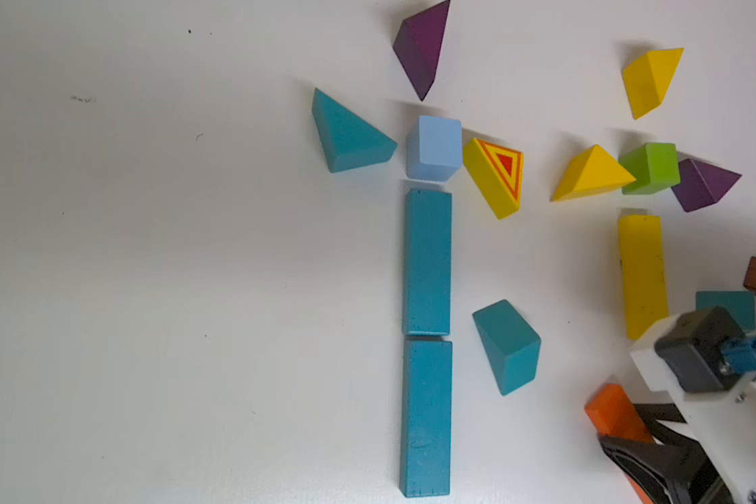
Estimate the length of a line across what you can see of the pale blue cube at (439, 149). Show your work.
Actual size ≈ 3.5 cm
Endpoints: (407, 148), (462, 151)
Size in pixels = √((462 - 407)² + (151 - 148)²) = 55 px
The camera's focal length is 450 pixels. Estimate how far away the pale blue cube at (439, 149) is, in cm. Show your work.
Depth = focal length × actual size / size in pixels = 450 × 3.5 / 55 = 28.6 cm
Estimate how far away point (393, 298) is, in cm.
29.9
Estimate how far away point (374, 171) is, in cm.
30.3
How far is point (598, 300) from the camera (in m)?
0.349
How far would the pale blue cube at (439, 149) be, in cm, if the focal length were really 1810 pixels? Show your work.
Depth = focal length × actual size / size in pixels = 1810 × 3.5 / 55 = 115.2 cm
